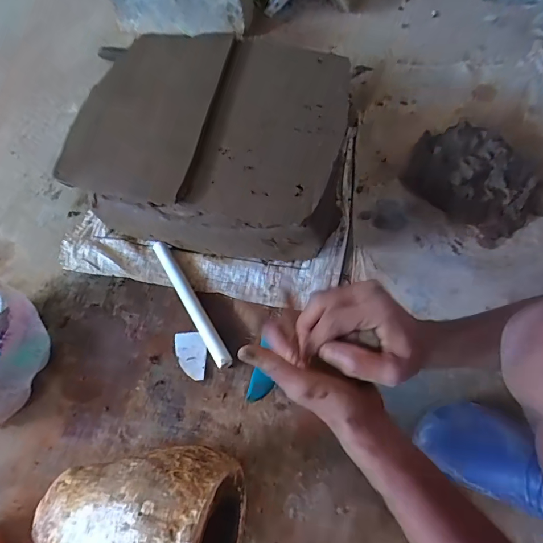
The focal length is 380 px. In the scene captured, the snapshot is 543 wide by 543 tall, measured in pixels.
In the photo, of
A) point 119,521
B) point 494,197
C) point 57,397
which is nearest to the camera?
point 119,521

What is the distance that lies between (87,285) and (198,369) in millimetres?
273

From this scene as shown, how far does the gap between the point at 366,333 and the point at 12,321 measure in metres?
0.506

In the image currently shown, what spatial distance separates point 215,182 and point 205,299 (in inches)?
8.09

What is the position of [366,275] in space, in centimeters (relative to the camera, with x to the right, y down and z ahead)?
(16.7, 0.8, 67.9)

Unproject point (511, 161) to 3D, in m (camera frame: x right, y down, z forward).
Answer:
(0.434, -0.198, 0.694)

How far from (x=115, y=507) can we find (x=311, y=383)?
0.264 m

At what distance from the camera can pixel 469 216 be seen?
69.8 centimetres

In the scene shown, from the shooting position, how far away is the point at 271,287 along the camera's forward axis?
0.678m

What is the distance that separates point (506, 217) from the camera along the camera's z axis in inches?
26.84

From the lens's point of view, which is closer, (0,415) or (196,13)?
(0,415)

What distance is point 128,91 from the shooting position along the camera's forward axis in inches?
27.37

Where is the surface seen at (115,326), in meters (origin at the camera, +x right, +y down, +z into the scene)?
(-0.272, 0.097, 0.670)

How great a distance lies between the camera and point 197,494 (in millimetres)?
407

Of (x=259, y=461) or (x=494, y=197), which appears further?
(x=494, y=197)

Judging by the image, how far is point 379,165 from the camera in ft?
2.542

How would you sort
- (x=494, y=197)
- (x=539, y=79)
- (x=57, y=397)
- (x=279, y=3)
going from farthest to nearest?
(x=279, y=3) > (x=539, y=79) > (x=494, y=197) > (x=57, y=397)

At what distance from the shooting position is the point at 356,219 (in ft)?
2.378

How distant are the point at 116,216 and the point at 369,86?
26.75 inches

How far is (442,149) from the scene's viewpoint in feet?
2.306

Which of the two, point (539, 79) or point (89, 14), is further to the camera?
point (89, 14)

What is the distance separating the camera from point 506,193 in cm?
68.4

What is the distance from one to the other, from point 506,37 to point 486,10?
20.6 cm
